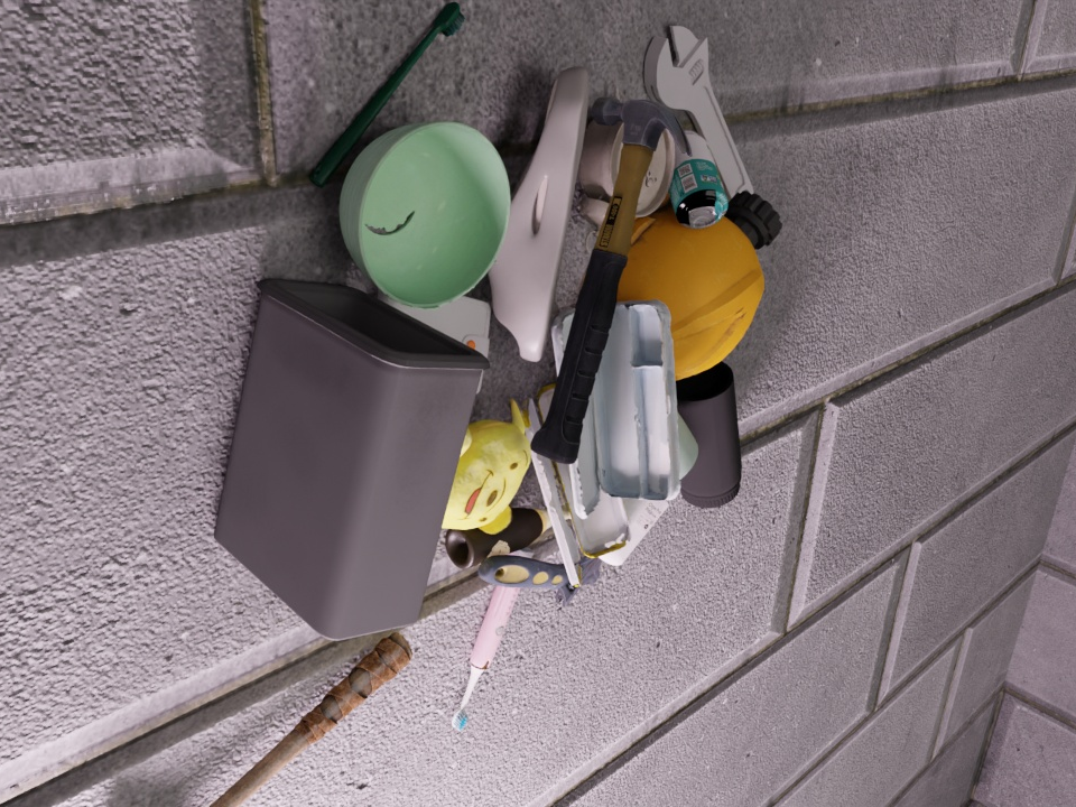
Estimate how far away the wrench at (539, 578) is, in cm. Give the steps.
Edges: (478, 570), (597, 578)
Actual span across the view ≈ 13.4 cm
Apparent span = √((597 - 478)² + (578 - 570)²) = 119 px
Focal length ≈ 1030 px
Depth = focal length × actual span / apparent span = 1030 × 13.4 / 119 = 116.0 cm
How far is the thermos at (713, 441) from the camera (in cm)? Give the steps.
Edges: (706, 370), (712, 507)
Actual span across the view ≈ 17.0 cm
Apparent span = √((712 - 706)² + (507 - 370)²) = 137 px
Depth = focal length × actual span / apparent span = 1030 × 17.0 / 137 = 127.8 cm
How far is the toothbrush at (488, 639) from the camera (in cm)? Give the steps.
Edges: (514, 567), (456, 730)
Actual span across the view ≈ 19.3 cm
Apparent span = √((514 - 456)² + (730 - 567)²) = 173 px
Depth = focal length × actual span / apparent span = 1030 × 19.3 / 173 = 114.9 cm
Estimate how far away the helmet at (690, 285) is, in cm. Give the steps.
Edges: (675, 218), (676, 378)
Actual span across the view ≈ 17.4 cm
Apparent span = √((676 - 675)² + (378 - 218)²) = 160 px
Depth = focal length × actual span / apparent span = 1030 × 17.4 / 160 = 112.0 cm
